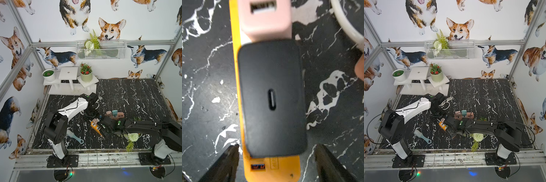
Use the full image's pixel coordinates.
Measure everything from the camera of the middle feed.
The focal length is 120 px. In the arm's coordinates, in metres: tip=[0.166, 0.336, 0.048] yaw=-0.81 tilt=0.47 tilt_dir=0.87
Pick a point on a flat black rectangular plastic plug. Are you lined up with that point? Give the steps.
Flat black rectangular plastic plug: at (271, 98)
Spot straight below the gripper: (280, 130)
Offset right in the picture ≈ 0.000 m
Offset up in the picture ≈ 0.043 m
Picture right, in the arm's axes = (cos(yaw), sin(yaw)) = (cos(-0.81), sin(-0.81)) = (0.689, -0.724)
Picture up, in the arm's axes = (-sin(yaw), cos(yaw)) = (0.724, 0.689)
Move = offset right · picture right + offset up · picture up = 0.000 · (0.689, -0.724) + 0.043 · (0.724, 0.689) = (0.031, 0.030) m
New position = tip + move = (0.166, 0.336) + (0.031, 0.030) = (0.197, 0.366) m
Distance to move = √(0.031² + 0.030²) = 0.043 m
Lined up (within 0.02 m)? 0.043 ≥ 0.02, so no
